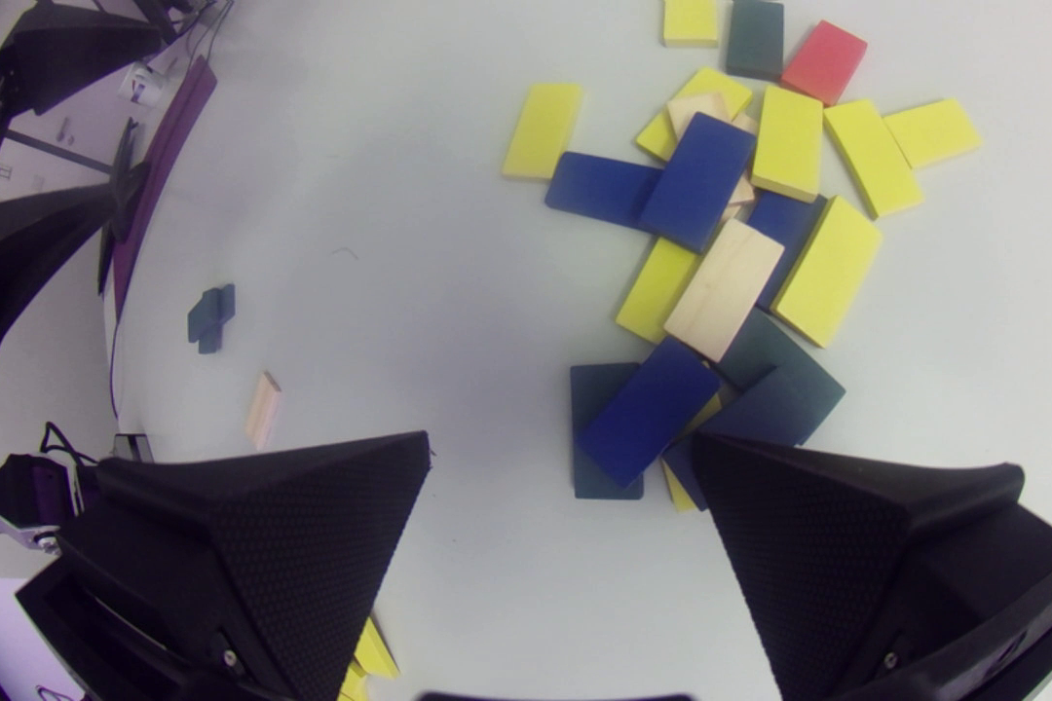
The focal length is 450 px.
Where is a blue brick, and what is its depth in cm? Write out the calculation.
Pixel: (646, 409)
Endpoints: (601, 467), (698, 354)
Apparent size = √((698 - 601)² + (467 - 354)²) = 149 px
True size ≈ 4.3 cm
Distance = focal length × true size / apparent size = 450 × 4.3 / 149 = 13.0 cm
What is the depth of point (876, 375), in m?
0.111
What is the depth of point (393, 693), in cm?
15.3
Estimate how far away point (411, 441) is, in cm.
9.7
